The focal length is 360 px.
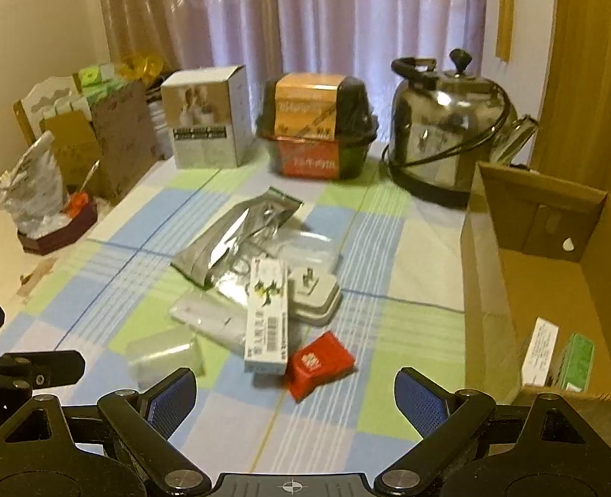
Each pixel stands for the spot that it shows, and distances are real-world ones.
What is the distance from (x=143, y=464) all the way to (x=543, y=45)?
0.892 m

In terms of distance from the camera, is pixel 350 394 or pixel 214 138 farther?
pixel 214 138

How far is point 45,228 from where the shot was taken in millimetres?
981

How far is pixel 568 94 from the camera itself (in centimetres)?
57.5

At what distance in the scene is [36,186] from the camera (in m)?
1.014

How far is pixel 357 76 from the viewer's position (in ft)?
4.993

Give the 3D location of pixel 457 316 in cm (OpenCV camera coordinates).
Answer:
(18.0, 7.7, 40.6)

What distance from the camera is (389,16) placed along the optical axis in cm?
128.3

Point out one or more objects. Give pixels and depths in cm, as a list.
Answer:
- white carton [539,351]: 27.4 cm
- cardboard box [486,288]: 31.6 cm
- white plug adapter [314,299]: 40.0 cm
- green carton [578,360]: 27.3 cm

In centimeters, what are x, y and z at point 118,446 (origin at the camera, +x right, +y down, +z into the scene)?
(-4.1, 4.3, 6.5)

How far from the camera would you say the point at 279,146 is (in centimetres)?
61.5

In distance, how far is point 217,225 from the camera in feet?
1.589

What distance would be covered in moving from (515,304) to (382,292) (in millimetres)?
176

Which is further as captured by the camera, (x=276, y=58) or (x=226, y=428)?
(x=276, y=58)

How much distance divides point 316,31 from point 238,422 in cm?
155.3

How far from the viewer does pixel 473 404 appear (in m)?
0.080

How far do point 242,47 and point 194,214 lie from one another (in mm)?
1223

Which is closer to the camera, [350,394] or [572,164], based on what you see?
[350,394]
